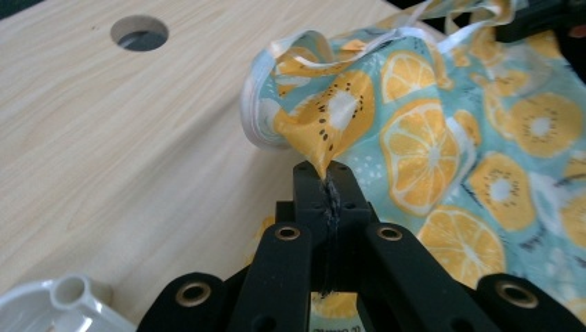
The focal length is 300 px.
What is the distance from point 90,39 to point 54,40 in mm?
27

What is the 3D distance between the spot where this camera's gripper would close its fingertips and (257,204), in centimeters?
11.9

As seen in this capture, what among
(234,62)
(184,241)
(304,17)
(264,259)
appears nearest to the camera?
(264,259)

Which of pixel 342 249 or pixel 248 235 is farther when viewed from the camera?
pixel 248 235

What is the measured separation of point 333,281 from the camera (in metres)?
0.08

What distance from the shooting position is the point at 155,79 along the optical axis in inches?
10.10

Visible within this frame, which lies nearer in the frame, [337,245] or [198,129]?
[337,245]

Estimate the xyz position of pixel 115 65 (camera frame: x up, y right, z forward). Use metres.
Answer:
(0.086, -0.152, 0.255)

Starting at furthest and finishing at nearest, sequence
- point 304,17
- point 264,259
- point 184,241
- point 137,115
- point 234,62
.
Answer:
1. point 304,17
2. point 234,62
3. point 137,115
4. point 184,241
5. point 264,259

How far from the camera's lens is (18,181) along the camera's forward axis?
0.20m

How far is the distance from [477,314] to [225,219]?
0.605 feet

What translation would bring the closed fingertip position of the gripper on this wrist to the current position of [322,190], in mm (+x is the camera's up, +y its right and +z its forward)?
(0, 0, -20)

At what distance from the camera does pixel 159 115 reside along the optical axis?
24.2cm

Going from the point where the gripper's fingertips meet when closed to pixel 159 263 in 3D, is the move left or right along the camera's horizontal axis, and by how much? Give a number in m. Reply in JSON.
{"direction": "left", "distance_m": 0.096}

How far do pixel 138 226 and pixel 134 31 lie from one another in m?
0.20

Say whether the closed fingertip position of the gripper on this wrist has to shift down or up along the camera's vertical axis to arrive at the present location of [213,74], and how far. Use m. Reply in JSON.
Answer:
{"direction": "up", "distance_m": 0.091}

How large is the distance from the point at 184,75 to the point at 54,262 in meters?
0.17

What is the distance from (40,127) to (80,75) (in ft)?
0.18

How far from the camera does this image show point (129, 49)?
0.27m

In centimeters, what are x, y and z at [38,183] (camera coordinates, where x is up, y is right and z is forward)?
(-1.1, -17.1, 19.9)

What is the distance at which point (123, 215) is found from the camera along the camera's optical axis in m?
0.20

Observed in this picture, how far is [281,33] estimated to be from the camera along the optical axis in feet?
1.03

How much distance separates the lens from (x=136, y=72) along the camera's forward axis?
0.26 meters

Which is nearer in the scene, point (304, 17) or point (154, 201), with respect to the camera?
point (154, 201)

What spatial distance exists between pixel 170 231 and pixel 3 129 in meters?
0.14

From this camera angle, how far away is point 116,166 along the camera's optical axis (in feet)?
0.71

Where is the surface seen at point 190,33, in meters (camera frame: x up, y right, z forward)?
(0.128, -0.100, 0.289)
